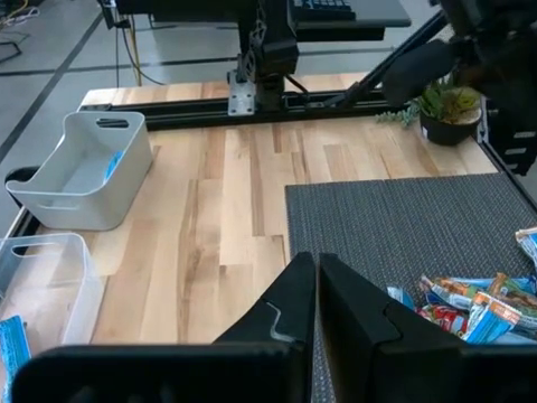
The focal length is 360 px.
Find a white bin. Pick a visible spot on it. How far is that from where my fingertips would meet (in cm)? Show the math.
Where the fingertips would meet: pixel (315, 268), depth: about 11.0 cm
White bin: pixel (75, 200), depth: about 46.8 cm
Forward = object depth - fingertip depth = 46.8 - 11.0 = 35.8 cm
Right of the fingertips: about -27.8 cm
Down from the fingertips: about -2.4 cm
Total distance = sqrt(forward^2 + right^2 + down^2) = sqrt(35.8^2 + (-27.8)^2 + (-2.4)^2) = 45.4 cm
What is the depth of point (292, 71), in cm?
63.0
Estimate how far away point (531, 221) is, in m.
0.511
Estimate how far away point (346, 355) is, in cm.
7.4
